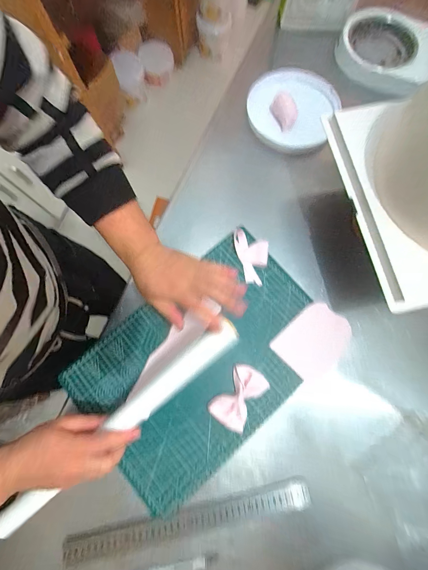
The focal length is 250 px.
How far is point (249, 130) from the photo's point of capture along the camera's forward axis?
1.786 ft

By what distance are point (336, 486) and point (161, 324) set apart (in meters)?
0.396

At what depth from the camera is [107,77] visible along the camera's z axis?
1186mm

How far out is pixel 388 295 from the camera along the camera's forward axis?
357 millimetres

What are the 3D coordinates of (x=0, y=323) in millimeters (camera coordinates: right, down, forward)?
(-194, 35, 228)

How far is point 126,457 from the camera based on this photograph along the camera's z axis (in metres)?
0.422

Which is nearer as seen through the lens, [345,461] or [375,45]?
[345,461]

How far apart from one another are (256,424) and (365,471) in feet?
0.603

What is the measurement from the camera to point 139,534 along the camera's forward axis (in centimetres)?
39.6

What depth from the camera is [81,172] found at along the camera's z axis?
0.278m

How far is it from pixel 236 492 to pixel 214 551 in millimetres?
88

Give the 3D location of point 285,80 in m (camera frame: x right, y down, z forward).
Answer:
(0.161, -0.461, 0.565)

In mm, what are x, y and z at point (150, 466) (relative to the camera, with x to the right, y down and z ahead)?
(-106, 304, 420)

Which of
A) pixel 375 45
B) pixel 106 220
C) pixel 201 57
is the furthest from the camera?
pixel 201 57

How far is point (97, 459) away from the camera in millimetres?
323

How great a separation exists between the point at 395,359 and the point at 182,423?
39.9cm

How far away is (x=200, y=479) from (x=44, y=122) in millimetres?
531

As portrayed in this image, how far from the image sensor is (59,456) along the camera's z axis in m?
0.311

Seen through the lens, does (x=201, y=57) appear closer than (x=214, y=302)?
No

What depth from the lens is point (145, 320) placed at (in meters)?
0.472

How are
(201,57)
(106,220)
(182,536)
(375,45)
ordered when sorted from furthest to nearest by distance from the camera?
(201,57) → (375,45) → (182,536) → (106,220)

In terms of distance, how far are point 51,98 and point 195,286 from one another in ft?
0.785

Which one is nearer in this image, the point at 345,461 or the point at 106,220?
the point at 106,220
